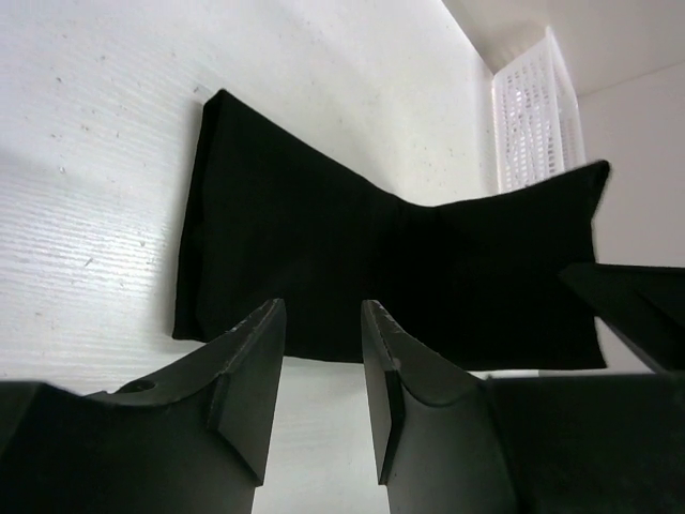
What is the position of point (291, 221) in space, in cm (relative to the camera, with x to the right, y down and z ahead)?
(-3.1, -3.0, 30.0)

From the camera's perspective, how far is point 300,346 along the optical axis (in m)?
0.29

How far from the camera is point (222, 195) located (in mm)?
259

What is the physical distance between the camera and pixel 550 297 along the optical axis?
27.7 cm

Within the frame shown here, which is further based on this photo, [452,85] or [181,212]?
[452,85]

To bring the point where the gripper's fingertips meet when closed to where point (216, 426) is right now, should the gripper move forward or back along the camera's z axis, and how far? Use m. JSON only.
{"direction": "back", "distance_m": 0.076}

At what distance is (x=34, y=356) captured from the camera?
18.2cm

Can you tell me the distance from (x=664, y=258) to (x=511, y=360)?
1.992ft

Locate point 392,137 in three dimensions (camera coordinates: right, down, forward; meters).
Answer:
(0.061, -0.133, 0.441)

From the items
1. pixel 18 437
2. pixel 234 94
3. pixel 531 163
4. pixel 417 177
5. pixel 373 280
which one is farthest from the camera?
pixel 531 163

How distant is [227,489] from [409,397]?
0.04 meters

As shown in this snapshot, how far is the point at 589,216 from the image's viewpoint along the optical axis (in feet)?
0.89

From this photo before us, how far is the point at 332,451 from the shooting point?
31.7 centimetres

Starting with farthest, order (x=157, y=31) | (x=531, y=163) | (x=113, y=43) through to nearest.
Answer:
(x=531, y=163) → (x=157, y=31) → (x=113, y=43)

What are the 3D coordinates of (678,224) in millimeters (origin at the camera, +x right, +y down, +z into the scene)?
(583, -66, 701)

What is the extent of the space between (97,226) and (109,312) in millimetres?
43

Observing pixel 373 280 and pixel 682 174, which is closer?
pixel 373 280

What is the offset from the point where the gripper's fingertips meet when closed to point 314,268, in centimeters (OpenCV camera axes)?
(-1.0, -1.3, 16.1)

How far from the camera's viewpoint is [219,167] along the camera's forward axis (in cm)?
26.1

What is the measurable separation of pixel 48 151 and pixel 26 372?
10.1 cm

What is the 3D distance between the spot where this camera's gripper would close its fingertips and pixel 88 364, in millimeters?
127

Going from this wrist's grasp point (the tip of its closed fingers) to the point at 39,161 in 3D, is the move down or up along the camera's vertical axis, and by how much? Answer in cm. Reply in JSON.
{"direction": "up", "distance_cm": 6.4}

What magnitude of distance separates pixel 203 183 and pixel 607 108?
0.87 metres

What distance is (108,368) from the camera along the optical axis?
0.20 meters

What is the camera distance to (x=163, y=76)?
246 millimetres

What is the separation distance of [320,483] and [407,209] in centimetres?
25.5

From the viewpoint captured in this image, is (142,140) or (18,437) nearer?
(18,437)
